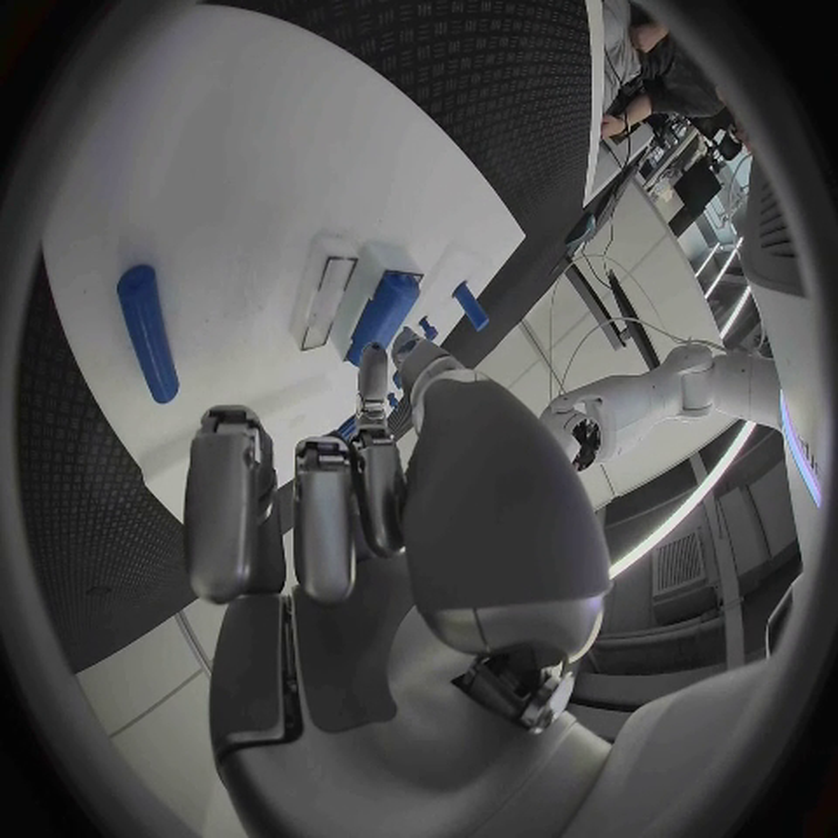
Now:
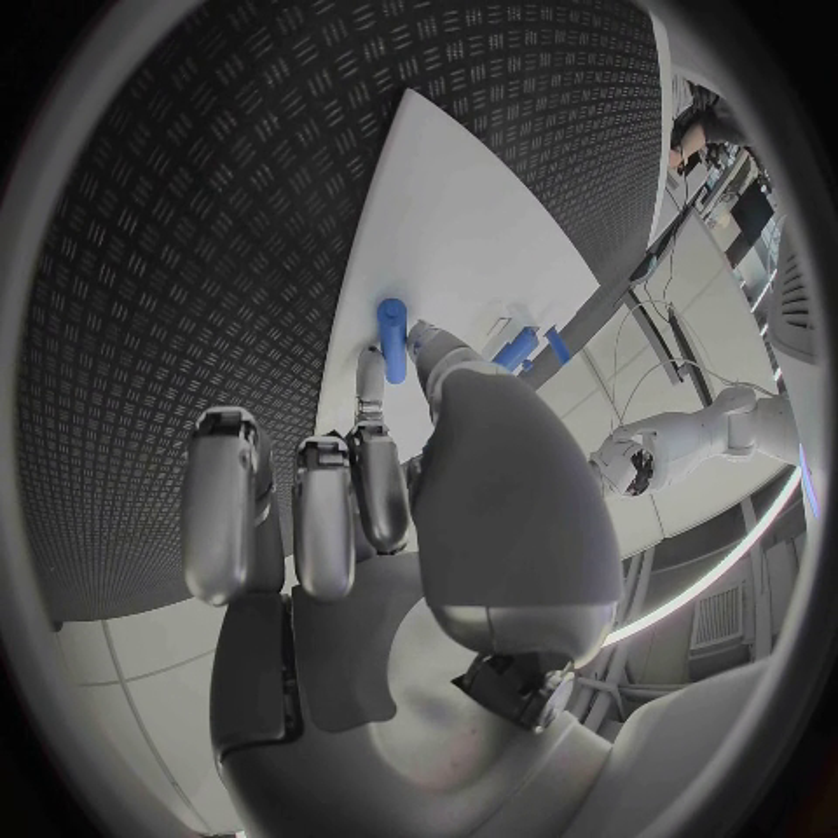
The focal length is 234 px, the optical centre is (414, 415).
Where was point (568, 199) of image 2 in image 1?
[428, 63]
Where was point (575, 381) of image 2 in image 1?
[514, 354]
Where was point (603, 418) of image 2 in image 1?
[543, 388]
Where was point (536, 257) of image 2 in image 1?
[390, 159]
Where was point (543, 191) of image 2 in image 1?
[362, 39]
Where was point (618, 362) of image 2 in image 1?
[558, 332]
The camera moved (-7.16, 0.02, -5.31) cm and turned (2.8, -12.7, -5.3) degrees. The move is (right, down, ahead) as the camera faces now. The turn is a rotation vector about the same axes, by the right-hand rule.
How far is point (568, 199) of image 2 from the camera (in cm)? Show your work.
Match in image 1: (428, 63)
Lens distortion: too large to triangulate
Estimated depth ~ 10.8 cm
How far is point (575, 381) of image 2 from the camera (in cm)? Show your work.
Match in image 1: (514, 354)
Lens distortion: too large to triangulate
Estimated depth ~ 146.3 cm
